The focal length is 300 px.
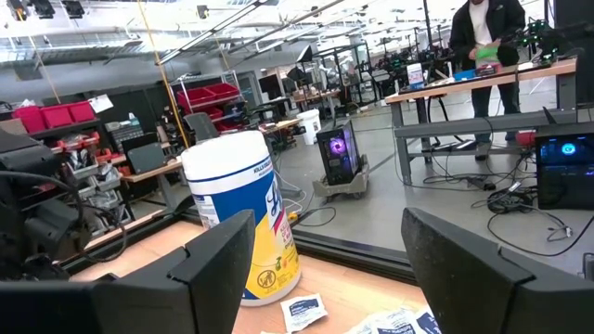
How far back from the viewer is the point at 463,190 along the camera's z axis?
92.84 inches

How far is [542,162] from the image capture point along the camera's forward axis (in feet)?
6.127

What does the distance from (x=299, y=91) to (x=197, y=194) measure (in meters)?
4.458

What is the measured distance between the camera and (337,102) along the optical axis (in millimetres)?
4938

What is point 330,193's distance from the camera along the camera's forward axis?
2726mm

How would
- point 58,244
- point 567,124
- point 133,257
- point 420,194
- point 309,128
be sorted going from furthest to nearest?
point 309,128, point 420,194, point 567,124, point 133,257, point 58,244

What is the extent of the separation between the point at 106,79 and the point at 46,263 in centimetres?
405.0

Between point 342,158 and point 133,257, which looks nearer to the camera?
point 133,257

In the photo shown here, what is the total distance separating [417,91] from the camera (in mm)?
2096

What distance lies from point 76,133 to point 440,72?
248.9 cm

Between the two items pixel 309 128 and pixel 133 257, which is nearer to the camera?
pixel 133 257

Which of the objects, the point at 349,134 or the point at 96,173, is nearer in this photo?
the point at 96,173

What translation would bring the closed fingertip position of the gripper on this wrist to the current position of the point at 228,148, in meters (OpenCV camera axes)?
(-0.087, -0.040, 0.227)

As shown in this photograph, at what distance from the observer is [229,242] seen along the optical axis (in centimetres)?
7.8

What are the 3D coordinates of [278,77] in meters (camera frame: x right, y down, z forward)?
(-0.291, -1.420, 4.693)

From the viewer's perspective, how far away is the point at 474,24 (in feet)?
6.822

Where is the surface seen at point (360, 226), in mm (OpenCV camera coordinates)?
(461, 427, 2201)

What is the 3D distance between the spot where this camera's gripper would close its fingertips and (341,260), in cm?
35.6

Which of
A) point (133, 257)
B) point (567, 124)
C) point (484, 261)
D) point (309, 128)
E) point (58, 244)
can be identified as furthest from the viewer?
point (309, 128)

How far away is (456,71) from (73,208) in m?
2.357

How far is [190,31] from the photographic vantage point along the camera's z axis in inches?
161.50

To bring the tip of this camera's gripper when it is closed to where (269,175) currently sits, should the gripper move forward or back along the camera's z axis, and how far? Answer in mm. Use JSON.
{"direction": "forward", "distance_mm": 252}

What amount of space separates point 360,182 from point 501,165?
120.5cm

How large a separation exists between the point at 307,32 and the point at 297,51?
0.371 meters

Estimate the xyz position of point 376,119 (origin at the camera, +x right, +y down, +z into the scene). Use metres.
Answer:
(1.251, -0.781, 4.771)

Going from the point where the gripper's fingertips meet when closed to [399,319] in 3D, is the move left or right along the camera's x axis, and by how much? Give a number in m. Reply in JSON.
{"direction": "right", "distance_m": 0.101}

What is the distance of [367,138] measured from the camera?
4.227 meters
